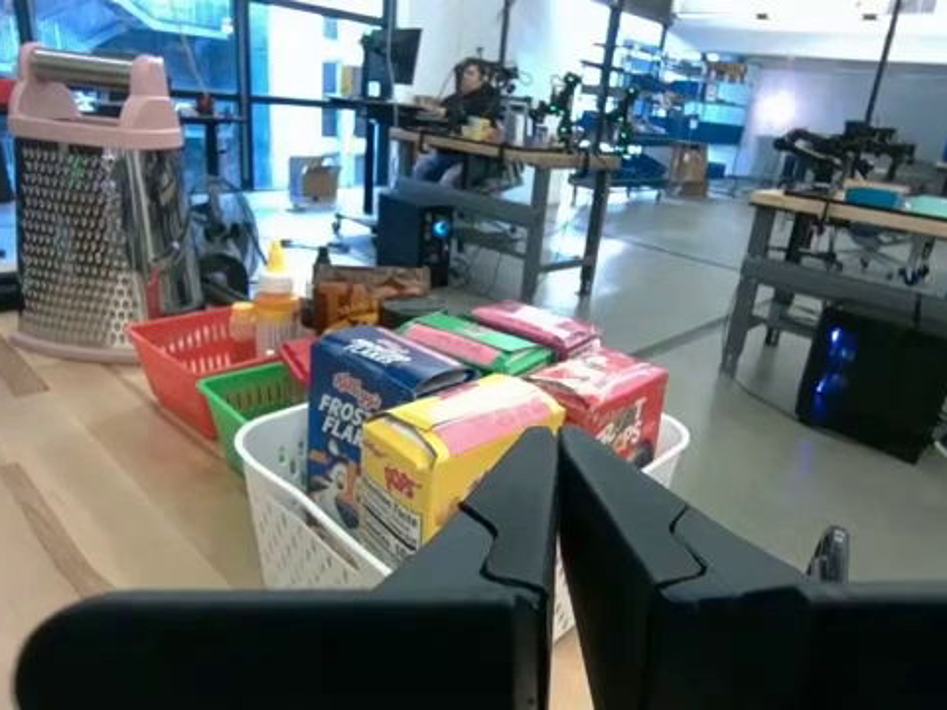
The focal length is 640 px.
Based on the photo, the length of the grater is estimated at 250 millimeters.
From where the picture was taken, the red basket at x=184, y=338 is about 492 millimeters away.
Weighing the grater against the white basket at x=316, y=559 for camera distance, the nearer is the white basket.
